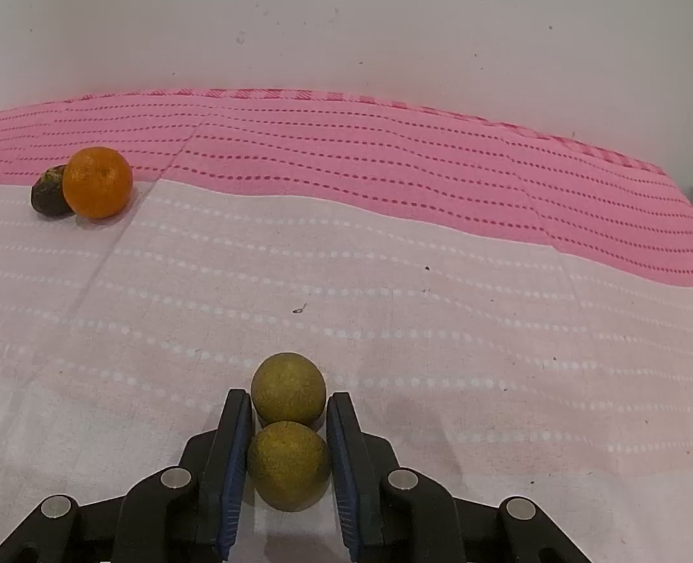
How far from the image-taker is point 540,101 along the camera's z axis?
30.7cm

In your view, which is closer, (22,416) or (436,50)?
(22,416)

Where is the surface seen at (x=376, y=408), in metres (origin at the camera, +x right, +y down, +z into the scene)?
(0.011, 0.043, 0.132)

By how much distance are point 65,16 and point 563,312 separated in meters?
0.45

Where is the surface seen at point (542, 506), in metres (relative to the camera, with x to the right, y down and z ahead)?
(0.073, 0.077, 0.113)

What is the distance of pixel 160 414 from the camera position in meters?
0.12

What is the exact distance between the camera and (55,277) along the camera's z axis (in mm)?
149

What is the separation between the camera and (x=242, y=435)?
0.313 ft

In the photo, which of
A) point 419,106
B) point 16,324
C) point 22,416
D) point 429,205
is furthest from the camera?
point 419,106

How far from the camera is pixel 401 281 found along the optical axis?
0.575ft

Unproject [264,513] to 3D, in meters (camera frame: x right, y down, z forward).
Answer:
(-0.022, 0.069, 0.102)

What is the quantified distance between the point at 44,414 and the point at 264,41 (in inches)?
12.05

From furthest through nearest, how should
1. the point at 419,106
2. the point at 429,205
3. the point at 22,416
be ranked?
the point at 419,106 → the point at 429,205 → the point at 22,416

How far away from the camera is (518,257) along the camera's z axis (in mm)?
200

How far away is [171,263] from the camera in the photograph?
16.3 centimetres

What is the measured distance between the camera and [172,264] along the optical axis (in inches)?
6.39

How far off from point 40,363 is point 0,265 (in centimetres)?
7.9

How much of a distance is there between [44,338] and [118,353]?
38 millimetres

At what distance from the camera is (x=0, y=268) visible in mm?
147

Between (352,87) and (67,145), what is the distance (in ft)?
0.77

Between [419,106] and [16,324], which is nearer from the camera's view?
[16,324]

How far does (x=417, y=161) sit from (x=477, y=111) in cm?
12.7
